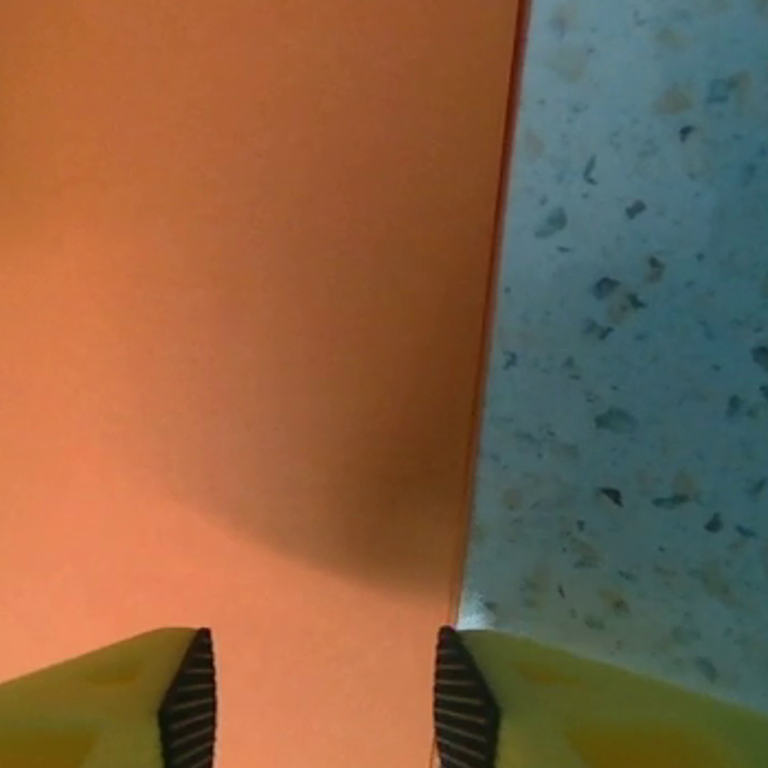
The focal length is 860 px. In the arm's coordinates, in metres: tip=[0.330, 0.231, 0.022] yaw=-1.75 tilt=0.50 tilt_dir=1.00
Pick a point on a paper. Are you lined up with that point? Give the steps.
Paper: pixel (181, 211)
Spot straight below the gripper: (377, 604)
Error right in the image ≈ -0.025 m
Error up in the image ≈ 0.047 m
Image right, in the arm's axes = (cos(yaw), sin(yaw)) = (cos(-1.75), sin(-1.75)) = (-0.178, -0.984)
Image up, in the arm's axes = (-sin(yaw), cos(yaw)) = (0.984, -0.178)
Move = error right × image right + error up × image up = -0.025 × (-0.178, -0.984) + 0.047 × (0.984, -0.178) = (0.051, 0.016) m
Target = tip + move = (0.330, 0.231) + (0.051, 0.016) = (0.381, 0.247) m
Length of the move = √(0.051² + 0.016²) = 0.053 m
Lined up (within 0.02 m)? 0.053 ≥ 0.02, so no
